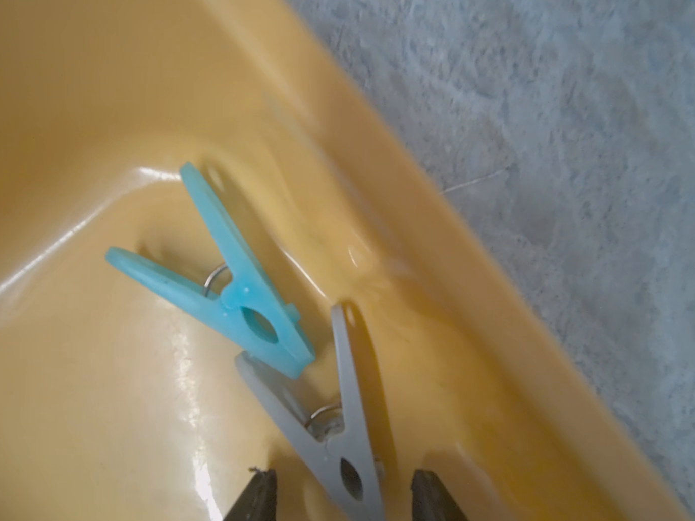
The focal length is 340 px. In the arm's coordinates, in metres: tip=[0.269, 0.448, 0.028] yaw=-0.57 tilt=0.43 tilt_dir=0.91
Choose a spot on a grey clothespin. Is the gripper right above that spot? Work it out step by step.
Grey clothespin: at (348, 443)
Where the gripper would land: (346, 483)
Gap right in the image ≈ 0.000 m
Gap up in the image ≈ 0.012 m
Image right, in the arm's axes = (cos(yaw), sin(yaw)) = (cos(-0.57), sin(-0.57)) = (0.842, -0.540)
Image up, in the arm's axes = (-sin(yaw), cos(yaw)) = (0.540, 0.842)
Move = gap right × image right + gap up × image up = 0.000 × (0.842, -0.540) + 0.012 × (0.540, 0.842) = (0.006, 0.010) m
Target = tip + move = (0.269, 0.448) + (0.006, 0.010) = (0.275, 0.458) m
Length of the move = √(0.006² + 0.010²) = 0.012 m
Lined up (within 0.02 m)? 0.012 < 0.02, so yes
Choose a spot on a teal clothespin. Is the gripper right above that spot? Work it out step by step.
Teal clothespin: at (240, 295)
Where the gripper would land: (346, 483)
Gap right in the image ≈ -0.028 m
Gap up in the image ≈ 0.049 m
Image right, in the arm's axes = (cos(yaw), sin(yaw)) = (cos(-0.57), sin(-0.57)) = (0.842, -0.540)
Image up, in the arm's axes = (-sin(yaw), cos(yaw)) = (0.540, 0.842)
Move = gap right × image right + gap up × image up = -0.028 × (0.842, -0.540) + 0.049 × (0.540, 0.842) = (0.003, 0.056) m
Target = tip + move = (0.269, 0.448) + (0.003, 0.056) = (0.272, 0.504) m
Length of the move = √(0.003² + 0.056²) = 0.056 m
Lined up (within 0.02 m)? 0.056 ≥ 0.02, so no
